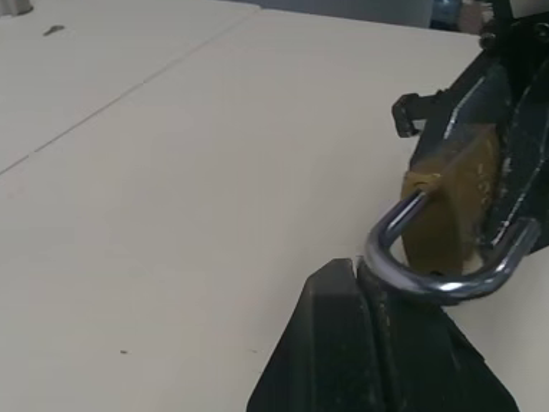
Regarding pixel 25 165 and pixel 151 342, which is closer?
pixel 151 342

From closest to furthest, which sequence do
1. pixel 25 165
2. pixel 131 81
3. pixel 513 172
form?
pixel 513 172 → pixel 25 165 → pixel 131 81

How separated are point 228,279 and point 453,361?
180 mm

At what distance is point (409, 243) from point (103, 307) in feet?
0.54

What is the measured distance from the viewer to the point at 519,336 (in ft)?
0.70

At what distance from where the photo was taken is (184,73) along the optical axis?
0.42 metres

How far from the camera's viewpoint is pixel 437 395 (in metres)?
0.06

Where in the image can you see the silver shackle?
[442, 280]

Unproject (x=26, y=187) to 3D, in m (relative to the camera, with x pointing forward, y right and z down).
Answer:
(0.304, -0.130, -0.010)

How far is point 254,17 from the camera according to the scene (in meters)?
0.55

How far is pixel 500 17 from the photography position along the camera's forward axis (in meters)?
0.13

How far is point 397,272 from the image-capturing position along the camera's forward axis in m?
0.08

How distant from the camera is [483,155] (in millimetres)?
96

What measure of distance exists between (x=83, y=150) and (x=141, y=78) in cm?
10.5

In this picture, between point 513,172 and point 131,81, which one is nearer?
point 513,172

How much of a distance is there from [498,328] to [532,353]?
0.053 feet

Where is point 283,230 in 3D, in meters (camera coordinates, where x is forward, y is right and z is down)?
(0.269, 0.004, 0.012)

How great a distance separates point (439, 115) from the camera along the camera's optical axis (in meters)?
0.12
